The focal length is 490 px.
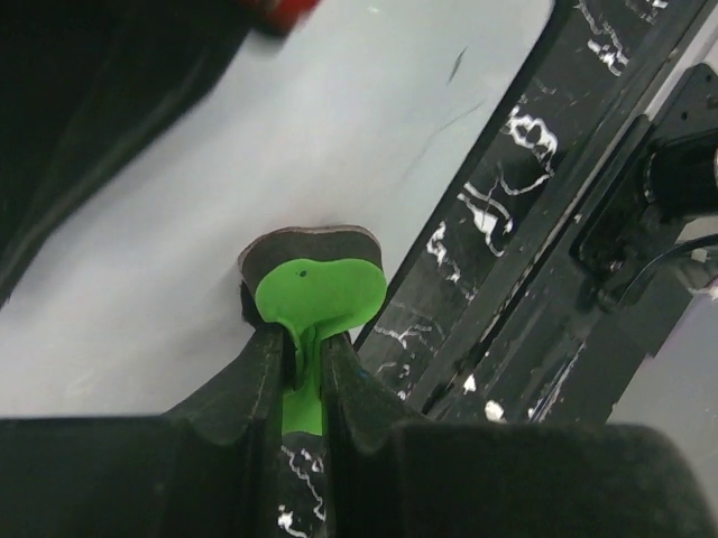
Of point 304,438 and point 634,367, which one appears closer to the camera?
point 304,438

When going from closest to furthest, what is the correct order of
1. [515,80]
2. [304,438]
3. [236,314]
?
1. [515,80]
2. [236,314]
3. [304,438]

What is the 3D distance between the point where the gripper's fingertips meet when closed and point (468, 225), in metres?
0.229

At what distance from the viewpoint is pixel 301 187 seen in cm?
11.3

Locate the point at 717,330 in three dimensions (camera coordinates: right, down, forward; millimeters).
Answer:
(298, 51, 433)

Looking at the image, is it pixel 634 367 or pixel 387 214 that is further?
pixel 634 367

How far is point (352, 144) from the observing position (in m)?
0.109

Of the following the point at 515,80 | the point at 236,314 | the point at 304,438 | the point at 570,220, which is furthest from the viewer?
the point at 570,220

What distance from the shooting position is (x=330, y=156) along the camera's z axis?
109 millimetres

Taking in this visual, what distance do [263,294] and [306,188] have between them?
2.8 cm

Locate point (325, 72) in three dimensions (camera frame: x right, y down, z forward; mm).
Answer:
(-7, -38, 94)

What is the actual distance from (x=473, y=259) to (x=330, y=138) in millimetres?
263

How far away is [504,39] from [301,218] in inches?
2.32

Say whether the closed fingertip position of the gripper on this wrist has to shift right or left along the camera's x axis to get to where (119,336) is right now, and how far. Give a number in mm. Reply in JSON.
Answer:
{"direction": "left", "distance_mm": 47}

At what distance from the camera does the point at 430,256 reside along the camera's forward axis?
0.341 m

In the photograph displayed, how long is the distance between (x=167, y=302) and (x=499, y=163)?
293 millimetres

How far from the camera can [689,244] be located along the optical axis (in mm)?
405

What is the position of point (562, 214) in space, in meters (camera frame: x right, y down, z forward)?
(0.151, -0.041, 0.381)

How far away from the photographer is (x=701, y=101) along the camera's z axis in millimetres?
417

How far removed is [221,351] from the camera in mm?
145

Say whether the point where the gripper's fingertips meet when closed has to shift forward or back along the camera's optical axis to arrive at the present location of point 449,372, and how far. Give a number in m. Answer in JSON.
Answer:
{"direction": "forward", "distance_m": 0.201}

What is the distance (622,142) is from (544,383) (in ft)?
0.647

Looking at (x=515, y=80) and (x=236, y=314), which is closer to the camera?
(x=515, y=80)

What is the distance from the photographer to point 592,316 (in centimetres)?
39.1

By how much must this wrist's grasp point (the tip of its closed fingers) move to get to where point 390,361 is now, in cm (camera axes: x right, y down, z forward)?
(3.9, 4.3, 18.2)

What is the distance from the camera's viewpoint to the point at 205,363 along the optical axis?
14.6cm

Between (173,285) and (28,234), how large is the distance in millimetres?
49
